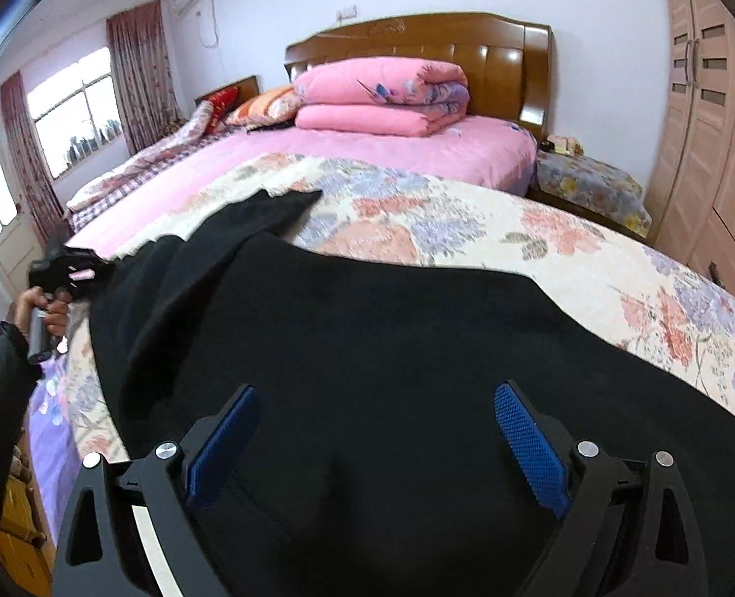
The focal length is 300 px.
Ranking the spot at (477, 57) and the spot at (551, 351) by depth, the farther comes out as the spot at (477, 57).
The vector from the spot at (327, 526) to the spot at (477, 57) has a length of 1.641 m.
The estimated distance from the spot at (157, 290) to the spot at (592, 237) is 0.525 m.
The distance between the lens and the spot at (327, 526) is 0.129 m.
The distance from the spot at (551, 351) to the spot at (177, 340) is 0.288 m.
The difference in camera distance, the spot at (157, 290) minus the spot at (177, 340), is 0.065 m.
